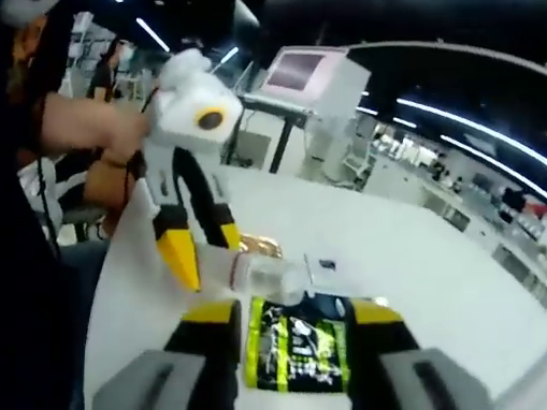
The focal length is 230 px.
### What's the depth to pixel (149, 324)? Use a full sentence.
The camera is separated from pixel (149, 324) by 13.6 centimeters.

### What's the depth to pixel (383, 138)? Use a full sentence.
The camera is separated from pixel (383, 138) by 458.5 centimeters.

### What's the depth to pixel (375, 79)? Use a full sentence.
The camera is separated from pixel (375, 79) by 414.2 centimeters.

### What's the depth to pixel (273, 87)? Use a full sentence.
The camera is separated from pixel (273, 87) by 76.1 centimeters.

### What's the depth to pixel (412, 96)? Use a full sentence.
The camera is separated from pixel (412, 96) by 373.7 centimeters.

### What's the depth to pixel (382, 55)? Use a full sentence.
The camera is separated from pixel (382, 55) by 306.3 centimeters.

